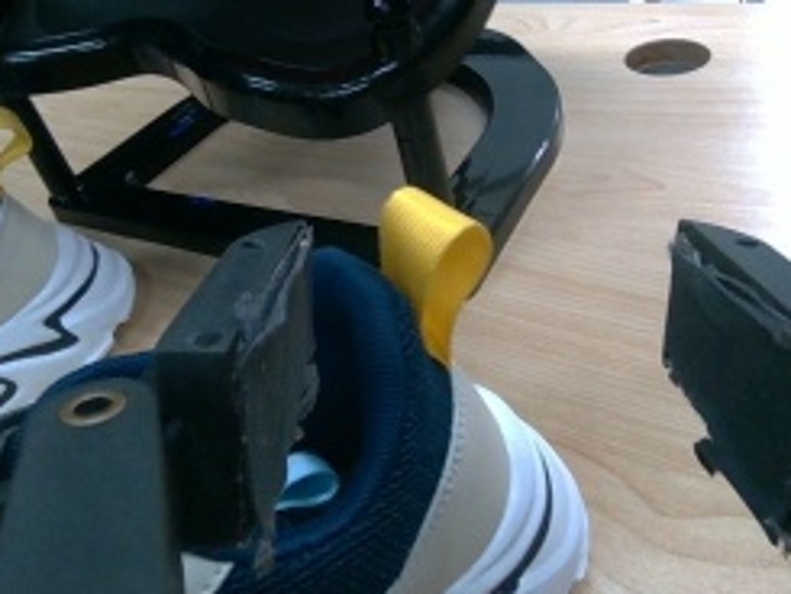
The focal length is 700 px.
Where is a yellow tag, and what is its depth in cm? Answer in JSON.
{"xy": [434, 240], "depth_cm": 14.1}
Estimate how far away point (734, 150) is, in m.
0.335
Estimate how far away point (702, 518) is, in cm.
19.9
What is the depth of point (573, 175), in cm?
34.3
